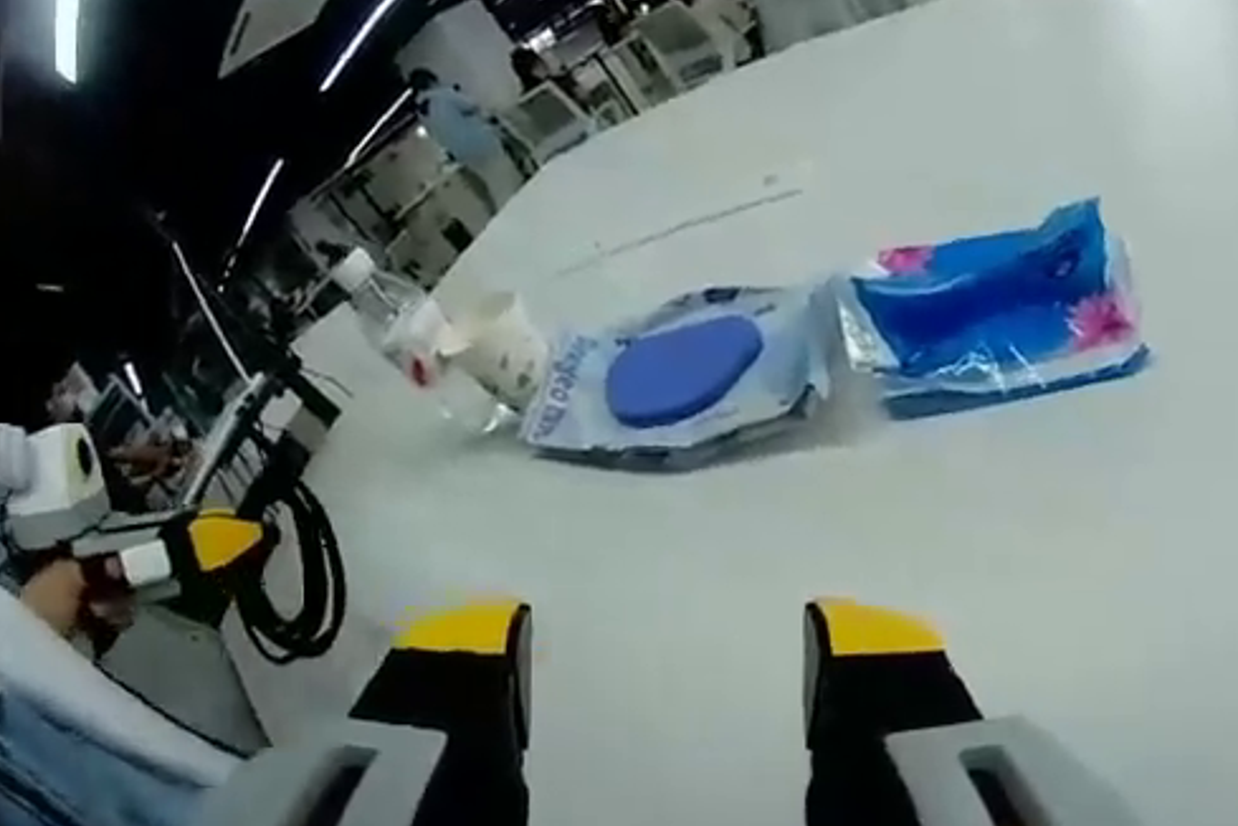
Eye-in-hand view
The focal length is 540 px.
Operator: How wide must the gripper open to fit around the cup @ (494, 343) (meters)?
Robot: 0.058 m
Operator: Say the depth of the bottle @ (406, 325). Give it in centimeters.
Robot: 36.1 cm
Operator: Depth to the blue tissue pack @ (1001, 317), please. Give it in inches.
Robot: 8.1 in
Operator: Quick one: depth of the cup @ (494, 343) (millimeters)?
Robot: 342 mm
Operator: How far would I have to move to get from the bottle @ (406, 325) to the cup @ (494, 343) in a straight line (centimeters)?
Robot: 8.0 cm
